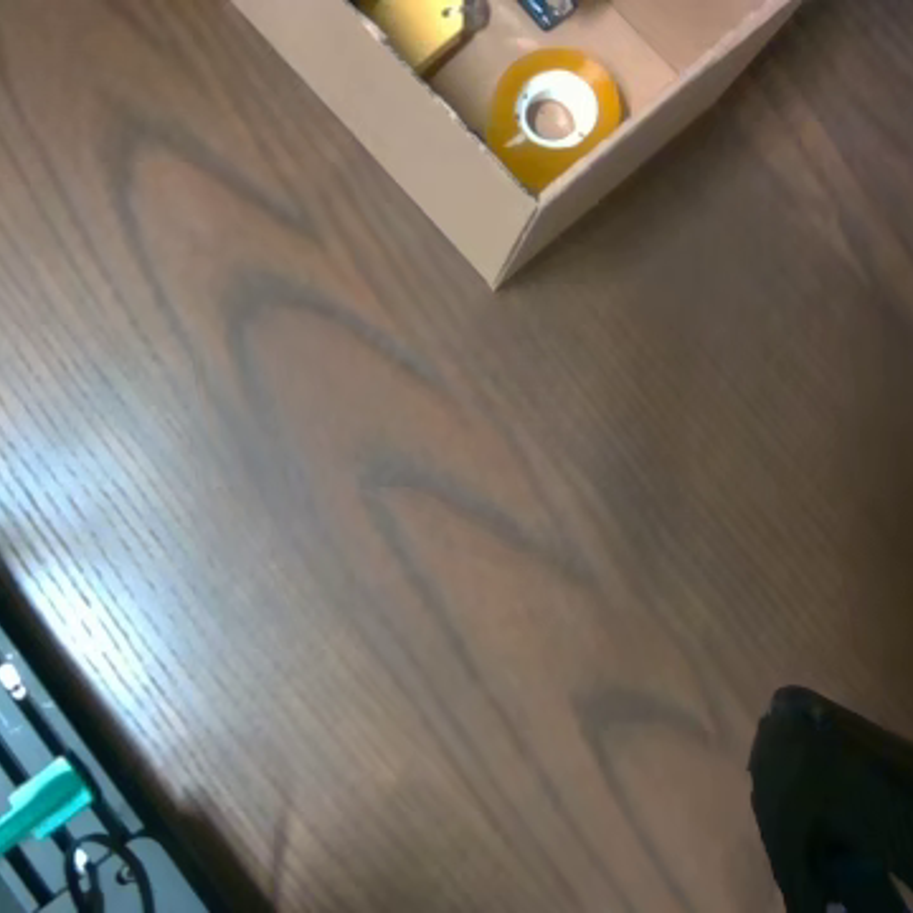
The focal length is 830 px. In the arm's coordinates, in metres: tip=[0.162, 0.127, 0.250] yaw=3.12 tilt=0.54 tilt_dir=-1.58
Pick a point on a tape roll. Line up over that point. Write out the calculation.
Tape roll: pixel (554, 112)
Where the gripper would land: (356, 599)
Gap right in the image ≈ 0.085 m
Gap up in the image ≈ 0.211 m
Image right, in the arm's axes = (cos(yaw), sin(yaw)) = (cos(3.12), sin(3.12)) = (-1.000, 0.022)
Image up, in the arm's axes = (-sin(yaw), cos(yaw)) = (-0.022, -1.000)
Move = gap right × image right + gap up × image up = 0.085 × (-1.000, 0.022) + 0.211 × (-0.022, -1.000) = (-0.090, -0.209) m
Target = tip + move = (0.162, 0.127) + (-0.090, -0.209) = (0.072, -0.082) m
Length of the move = √((-0.090)² + (-0.209)²) = 0.228 m
Lined up before moving (within 0.02 m)? 0.228 ≥ 0.02, so no
